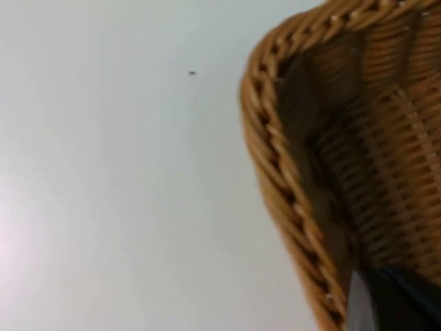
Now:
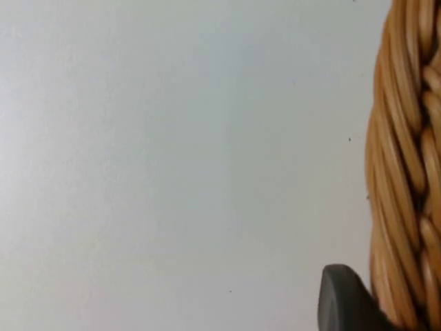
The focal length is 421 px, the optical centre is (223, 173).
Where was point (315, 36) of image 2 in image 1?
[180, 103]
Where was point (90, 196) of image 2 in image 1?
[54, 248]
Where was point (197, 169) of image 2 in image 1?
[122, 211]
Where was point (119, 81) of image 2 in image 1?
[58, 164]
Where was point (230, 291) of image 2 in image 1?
[163, 290]
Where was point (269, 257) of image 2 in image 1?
[185, 259]
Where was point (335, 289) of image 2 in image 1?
on the gripper
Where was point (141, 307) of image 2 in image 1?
[105, 318]
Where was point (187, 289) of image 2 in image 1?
[133, 297]
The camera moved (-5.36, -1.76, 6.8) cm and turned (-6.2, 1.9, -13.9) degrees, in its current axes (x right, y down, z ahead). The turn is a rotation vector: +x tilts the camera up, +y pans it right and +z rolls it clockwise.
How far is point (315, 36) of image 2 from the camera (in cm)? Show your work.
Match in image 1: (180, 103)
Lens distortion: small
With the camera's turn undone = (180, 103) rotated by (6.2, -1.9, 13.9) degrees = (189, 45)
Parallax in x = 189 - 315 = -126 px
Pixels from centre = 189 - 223 = -34 px
Depth = (focal length × move right - pixels from centre × move ahead) / parallax = (421 × (-5.36) - (-34) × 6.8) / (-126) = (-2256.56 - (-231.2)) / (-126) = -2025.36 / (-126) = 16.1 cm
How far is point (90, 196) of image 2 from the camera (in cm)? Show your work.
Match in image 1: (54, 248)
Lens distortion: small
With the camera's turn undone = (54, 248) rotated by (6.2, -1.9, 13.9) degrees = (31, 158)
Parallax in x = 31 - 90 = -59 px
Pixels from centre = 31 - 223 = -192 px
Depth = (focal length × move right - pixels from centre × move ahead) / parallax = (421 × (-5.36) - (-192) × 6.8) / (-59) = (-2256.56 - (-1305.6)) / (-59) = -950.96 / (-59) = 16.1 cm
